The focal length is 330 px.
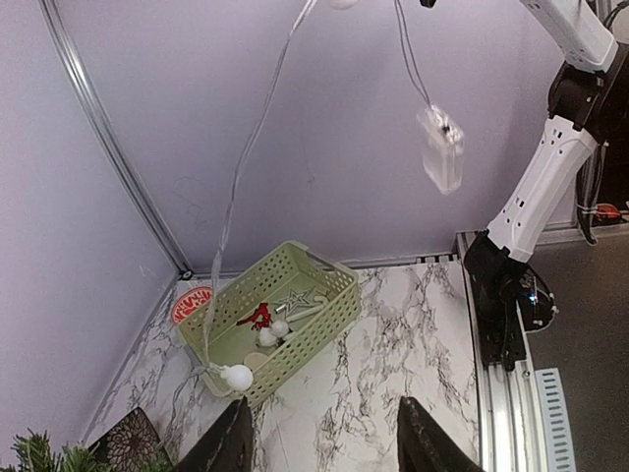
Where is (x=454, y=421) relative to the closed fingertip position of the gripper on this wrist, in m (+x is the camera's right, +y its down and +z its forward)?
(0.179, 0.187, 0.284)

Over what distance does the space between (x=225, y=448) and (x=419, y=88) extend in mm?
566

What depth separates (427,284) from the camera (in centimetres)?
58.3

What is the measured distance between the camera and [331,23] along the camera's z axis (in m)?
0.458

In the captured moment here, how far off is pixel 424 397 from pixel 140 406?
1.710 ft

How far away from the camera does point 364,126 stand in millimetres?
565

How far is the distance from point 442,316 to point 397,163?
0.946ft

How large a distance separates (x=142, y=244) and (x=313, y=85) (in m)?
0.579

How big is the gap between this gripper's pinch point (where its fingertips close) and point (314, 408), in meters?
0.413

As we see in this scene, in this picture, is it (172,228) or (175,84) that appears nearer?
(175,84)

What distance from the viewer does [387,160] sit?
0.600 m

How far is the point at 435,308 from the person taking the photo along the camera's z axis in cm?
53.6

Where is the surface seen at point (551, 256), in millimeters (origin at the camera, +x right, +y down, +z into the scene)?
(446, 26, 534)

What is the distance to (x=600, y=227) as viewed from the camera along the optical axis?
1.757 feet

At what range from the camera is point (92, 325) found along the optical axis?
1.968ft

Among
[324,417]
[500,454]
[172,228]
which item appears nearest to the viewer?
[500,454]

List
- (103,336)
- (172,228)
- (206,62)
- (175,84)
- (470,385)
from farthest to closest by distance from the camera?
(172,228) > (103,336) > (175,84) > (206,62) > (470,385)

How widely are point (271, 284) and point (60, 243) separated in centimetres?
46.9

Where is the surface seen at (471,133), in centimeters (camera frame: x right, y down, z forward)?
(26.9, -19.5, 52.9)

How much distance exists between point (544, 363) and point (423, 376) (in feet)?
0.621

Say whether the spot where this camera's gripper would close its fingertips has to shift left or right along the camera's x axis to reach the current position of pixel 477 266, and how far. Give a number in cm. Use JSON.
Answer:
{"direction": "right", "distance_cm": 21.4}

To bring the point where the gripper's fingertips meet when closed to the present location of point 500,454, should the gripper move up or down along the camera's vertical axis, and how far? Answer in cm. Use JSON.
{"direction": "down", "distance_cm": 21.6}

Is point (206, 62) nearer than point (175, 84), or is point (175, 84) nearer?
point (206, 62)

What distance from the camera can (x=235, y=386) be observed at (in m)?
0.425

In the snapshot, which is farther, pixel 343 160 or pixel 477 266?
pixel 343 160

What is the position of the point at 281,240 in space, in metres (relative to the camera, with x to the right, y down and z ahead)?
(-0.092, -0.005, 0.778)

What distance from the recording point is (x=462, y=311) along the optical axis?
51.4cm
